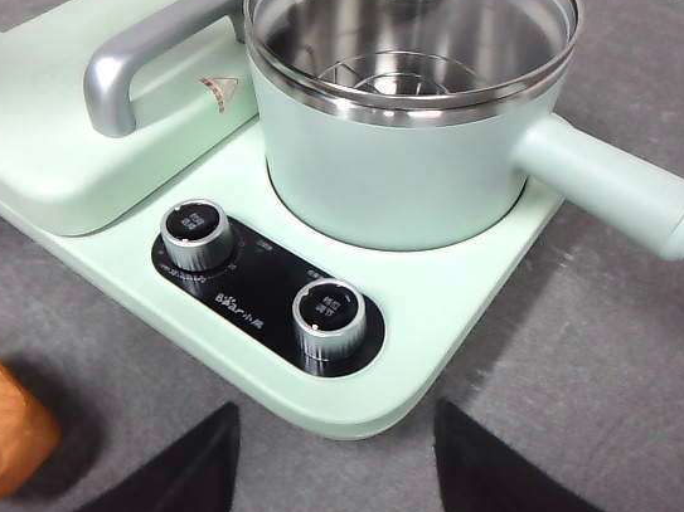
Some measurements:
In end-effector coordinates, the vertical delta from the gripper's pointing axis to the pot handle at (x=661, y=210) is 1.7 cm up.
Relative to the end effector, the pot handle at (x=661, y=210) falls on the right.
